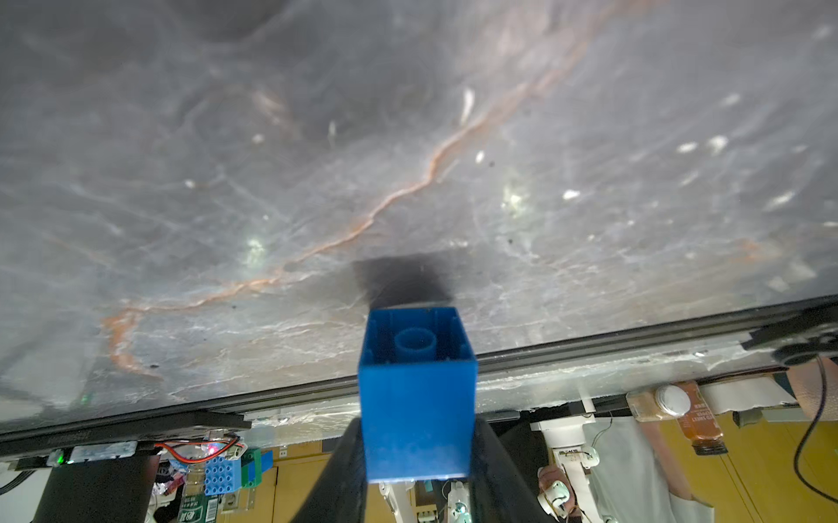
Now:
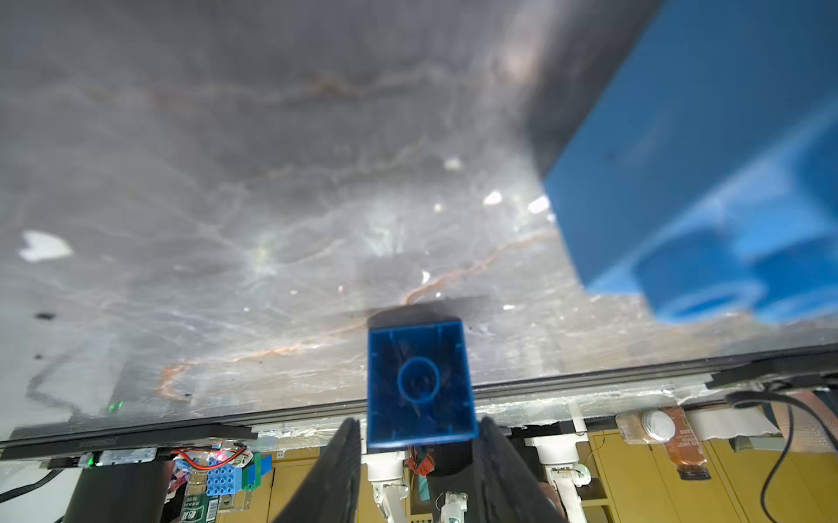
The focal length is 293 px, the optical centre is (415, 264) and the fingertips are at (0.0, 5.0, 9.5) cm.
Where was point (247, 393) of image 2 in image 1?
[228, 363]
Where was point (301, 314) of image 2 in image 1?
[276, 199]
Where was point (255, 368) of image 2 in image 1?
[230, 318]
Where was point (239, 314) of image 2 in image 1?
[184, 198]
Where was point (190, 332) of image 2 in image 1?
[117, 239]
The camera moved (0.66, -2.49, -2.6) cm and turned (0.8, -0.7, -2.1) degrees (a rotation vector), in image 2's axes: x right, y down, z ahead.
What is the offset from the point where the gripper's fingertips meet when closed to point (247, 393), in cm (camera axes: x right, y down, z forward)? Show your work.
Same point in image 1: (228, 363)
Lens distortion: small, but non-square pixels can throw off triangulation
Depth ~ 16.2 cm
Right of the camera ~ -9.3 cm
Down from the camera ~ 6.7 cm
From the fingertips = (right, down, depth) - fingertips = (-9.3, 6.7, 16.2) - (0.0, 5.0, 9.5) = (-9.3, 1.7, 6.7) cm
Would the fingertips close on that exact spot? no
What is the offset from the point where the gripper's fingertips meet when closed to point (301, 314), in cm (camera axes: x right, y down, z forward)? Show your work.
Same point in image 1: (276, 199)
Lens distortion: small
Without the rotation = (276, 199) rotated by (-0.8, 0.7, 2.1) degrees = (283, 199)
Disparity in y = 199 - 314 = -115 px
Pixels from centre = 199 - 264 = -65 px
Depth = (focal length * move down - pixels from centre * move ahead) / disparity = (293 * (-2.49) - (-65) * (-2.6)) / (-115) = (-729.57 - 169) / (-115) = -898.57 / (-115) = 7.8 cm
Right of the camera = (x - centre x) * depth / focal length = (301 - 415) * 7.8 / 293 = -3.0 cm
Down from the camera = (y - centre y) * depth / focal length = (314 - 264) * 7.8 / 293 = 1.3 cm
From the fingertips = (right, down, depth) - fingertips = (-3.0, 1.3, 7.8) - (0.0, 5.0, 9.5) = (-3.0, -3.7, -1.7) cm
Would the fingertips close on that exact spot? no
